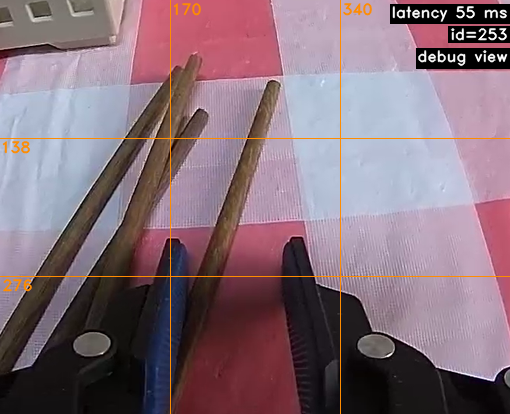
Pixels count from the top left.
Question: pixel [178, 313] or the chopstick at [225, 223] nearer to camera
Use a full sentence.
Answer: In the comparison between pixel [178, 313] and the chopstick at [225, 223], the closer to the camera is pixel [178, 313].

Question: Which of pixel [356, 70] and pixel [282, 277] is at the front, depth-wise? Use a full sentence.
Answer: In the comparison between pixel [356, 70] and pixel [282, 277], the closer to the camera is pixel [282, 277].

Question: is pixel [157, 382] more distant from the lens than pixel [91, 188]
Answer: no

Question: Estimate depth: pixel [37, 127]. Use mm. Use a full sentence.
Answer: The depth of pixel [37, 127] is 156 millimetres.

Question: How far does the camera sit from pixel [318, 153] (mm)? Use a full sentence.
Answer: From the lens, pixel [318, 153] is about 152 millimetres away.

